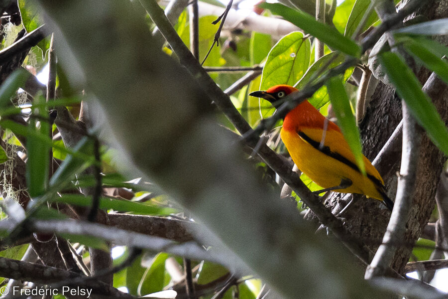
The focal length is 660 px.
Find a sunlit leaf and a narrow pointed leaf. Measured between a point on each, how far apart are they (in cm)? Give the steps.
Sunlit leaf: pixel (38, 153), depth ≈ 68.2 cm
Narrow pointed leaf: pixel (315, 29), depth ≈ 67.2 cm
Offset in the image plane ≈ 31.1 cm
Depth offset = 68.2 - 67.2 = 1.0 cm
Straight-line distance = √(offset in the image plane² + depth offset²) = √(31.1² + 1.0²) = 31.1 cm
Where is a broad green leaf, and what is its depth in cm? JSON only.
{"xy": [114, 204], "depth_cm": 70.8}
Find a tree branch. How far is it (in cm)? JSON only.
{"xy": [401, 196], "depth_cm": 66.5}
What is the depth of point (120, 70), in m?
0.552
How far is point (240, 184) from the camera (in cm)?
56.2
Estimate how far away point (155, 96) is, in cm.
55.6
